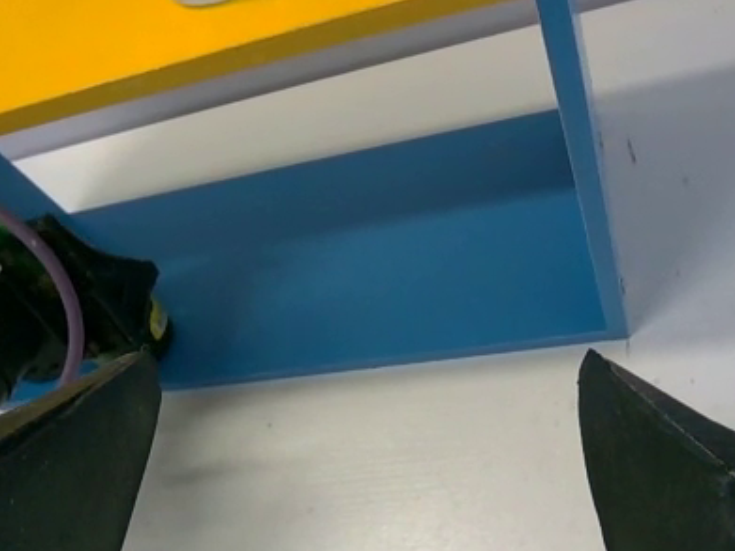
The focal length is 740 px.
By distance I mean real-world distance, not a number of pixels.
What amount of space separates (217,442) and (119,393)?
408mm

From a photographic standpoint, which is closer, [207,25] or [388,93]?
[207,25]

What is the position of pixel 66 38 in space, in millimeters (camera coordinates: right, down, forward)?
(-137, -108, 340)

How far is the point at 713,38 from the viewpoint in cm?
55.9

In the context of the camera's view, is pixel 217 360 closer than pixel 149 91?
No

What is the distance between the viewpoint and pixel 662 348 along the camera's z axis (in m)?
0.440

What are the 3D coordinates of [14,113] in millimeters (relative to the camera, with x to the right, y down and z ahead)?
(-155, -71, 327)

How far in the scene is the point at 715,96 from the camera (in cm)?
52.7

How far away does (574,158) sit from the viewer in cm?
32.5

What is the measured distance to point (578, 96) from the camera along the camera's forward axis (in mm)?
295

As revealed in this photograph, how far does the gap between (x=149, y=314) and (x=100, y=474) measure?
433 millimetres

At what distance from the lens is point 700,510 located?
0.284 ft

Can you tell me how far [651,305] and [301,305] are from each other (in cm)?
24.5

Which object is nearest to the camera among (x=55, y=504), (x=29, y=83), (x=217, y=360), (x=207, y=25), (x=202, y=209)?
(x=55, y=504)

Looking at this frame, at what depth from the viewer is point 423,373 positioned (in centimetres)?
49.2

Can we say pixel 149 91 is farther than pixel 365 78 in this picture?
No

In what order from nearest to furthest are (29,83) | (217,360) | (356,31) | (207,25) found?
1. (356,31)
2. (207,25)
3. (29,83)
4. (217,360)

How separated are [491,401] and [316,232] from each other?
0.204 metres

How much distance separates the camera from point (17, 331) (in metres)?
0.444

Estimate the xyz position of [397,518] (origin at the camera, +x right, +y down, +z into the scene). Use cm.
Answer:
(1.8, 14.7, 44.5)

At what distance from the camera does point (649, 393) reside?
4.56 inches

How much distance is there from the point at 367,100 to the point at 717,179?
0.306 meters

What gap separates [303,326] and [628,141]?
10.75 inches
